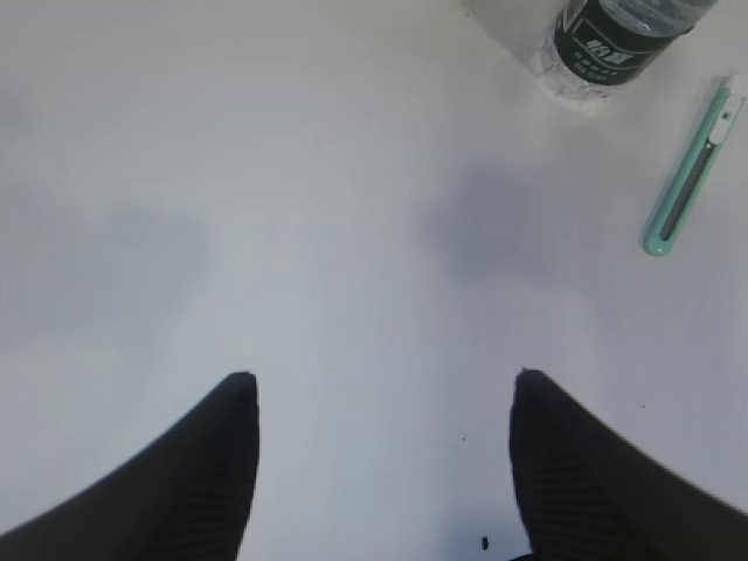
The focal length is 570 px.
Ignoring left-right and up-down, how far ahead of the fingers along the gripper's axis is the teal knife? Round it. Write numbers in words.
Twenty-five centimetres.
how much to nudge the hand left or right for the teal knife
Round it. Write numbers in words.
Nineteen centimetres to the right.
